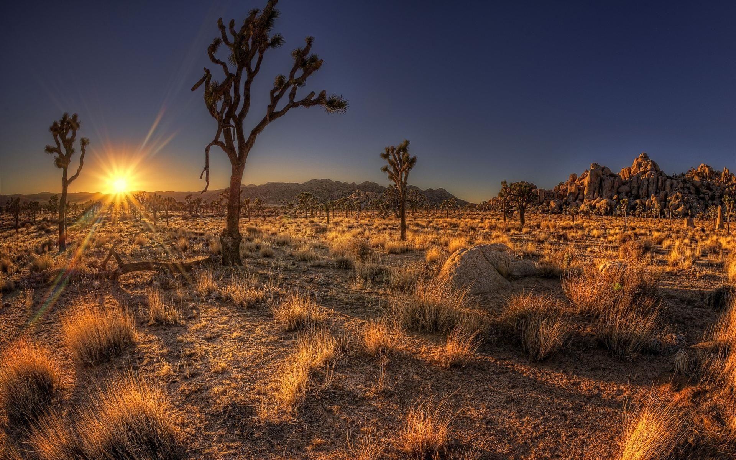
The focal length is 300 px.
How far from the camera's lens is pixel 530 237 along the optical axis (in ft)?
74.3

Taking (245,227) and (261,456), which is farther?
(245,227)

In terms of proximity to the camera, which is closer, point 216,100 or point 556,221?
point 216,100

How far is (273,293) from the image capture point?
24.8 feet

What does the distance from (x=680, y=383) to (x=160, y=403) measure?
6136 mm

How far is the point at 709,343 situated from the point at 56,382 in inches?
355

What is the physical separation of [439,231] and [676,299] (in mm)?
20108

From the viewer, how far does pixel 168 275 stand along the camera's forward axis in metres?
9.31

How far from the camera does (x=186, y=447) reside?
283 centimetres

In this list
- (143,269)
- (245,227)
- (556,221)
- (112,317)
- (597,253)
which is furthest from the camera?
(556,221)

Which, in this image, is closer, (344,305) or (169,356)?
(169,356)

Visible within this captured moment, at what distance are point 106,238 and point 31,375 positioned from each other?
21108 millimetres

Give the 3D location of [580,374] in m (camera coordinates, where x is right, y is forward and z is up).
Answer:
(2.83, 3.98, -1.93)

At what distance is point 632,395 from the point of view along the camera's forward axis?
3.52m

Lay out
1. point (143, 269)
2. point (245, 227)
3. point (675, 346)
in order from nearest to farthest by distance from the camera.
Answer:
point (675, 346) → point (143, 269) → point (245, 227)

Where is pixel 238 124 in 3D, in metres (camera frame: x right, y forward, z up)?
(-4.50, 10.39, 3.66)

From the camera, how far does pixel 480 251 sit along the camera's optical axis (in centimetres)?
829

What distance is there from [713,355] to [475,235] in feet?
62.6

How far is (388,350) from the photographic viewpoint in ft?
14.6

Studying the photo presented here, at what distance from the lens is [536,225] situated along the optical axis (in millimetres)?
33250

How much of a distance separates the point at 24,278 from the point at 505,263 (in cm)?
1512

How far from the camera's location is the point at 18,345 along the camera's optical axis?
4.71m

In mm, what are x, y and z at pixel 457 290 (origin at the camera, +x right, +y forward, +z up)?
(1864, 6215, -1257)
